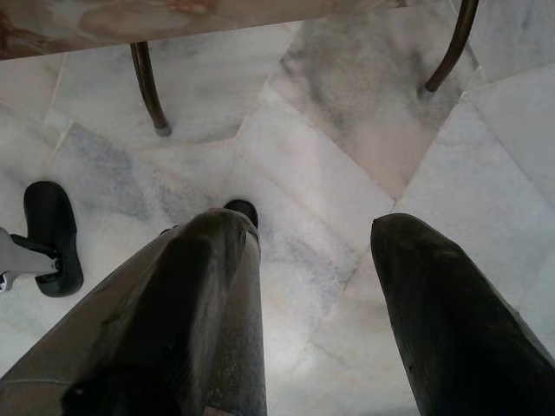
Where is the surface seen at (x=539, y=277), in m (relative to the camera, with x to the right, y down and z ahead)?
(0.517, 0.154, 0.686)

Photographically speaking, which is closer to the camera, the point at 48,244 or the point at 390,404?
the point at 48,244

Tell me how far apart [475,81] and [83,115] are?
69.6cm

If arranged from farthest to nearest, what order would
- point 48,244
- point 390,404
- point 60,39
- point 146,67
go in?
point 390,404 → point 48,244 → point 146,67 → point 60,39

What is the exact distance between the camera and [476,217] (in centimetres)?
66.6

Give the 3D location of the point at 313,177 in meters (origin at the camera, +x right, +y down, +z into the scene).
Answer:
(0.064, -0.042, 0.632)

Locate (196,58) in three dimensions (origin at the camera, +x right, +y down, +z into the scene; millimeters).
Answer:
(-139, -241, 596)

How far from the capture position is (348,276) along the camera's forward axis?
0.653m

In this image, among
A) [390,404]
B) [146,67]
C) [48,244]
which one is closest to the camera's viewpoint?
[146,67]

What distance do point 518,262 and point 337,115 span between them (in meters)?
0.458

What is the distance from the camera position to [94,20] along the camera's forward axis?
0.319 m

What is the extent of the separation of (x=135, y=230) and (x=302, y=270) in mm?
308

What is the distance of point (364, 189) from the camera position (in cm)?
64.1

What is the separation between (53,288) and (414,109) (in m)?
0.702

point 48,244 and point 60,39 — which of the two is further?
point 48,244

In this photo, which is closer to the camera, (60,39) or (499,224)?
(60,39)

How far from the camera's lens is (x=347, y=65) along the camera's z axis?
2.022 ft

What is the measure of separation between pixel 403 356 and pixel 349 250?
58.0 centimetres

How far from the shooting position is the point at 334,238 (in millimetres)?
645

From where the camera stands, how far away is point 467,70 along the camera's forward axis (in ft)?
2.079

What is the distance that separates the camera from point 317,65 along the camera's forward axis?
0.613 meters

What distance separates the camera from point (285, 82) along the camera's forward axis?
0.612 metres

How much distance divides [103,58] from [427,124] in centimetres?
57.7
